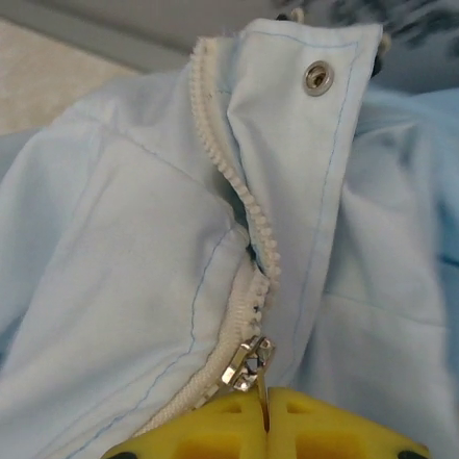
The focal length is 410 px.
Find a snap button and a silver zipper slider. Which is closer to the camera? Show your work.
Snap button: pixel (316, 76), depth ~ 12.3 cm
Silver zipper slider: pixel (247, 362), depth ~ 9.3 cm
Comparison: 9.3 < 12.3
Answer: silver zipper slider
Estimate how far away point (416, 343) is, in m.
0.149
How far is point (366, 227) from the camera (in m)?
0.152
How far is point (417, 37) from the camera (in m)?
0.188
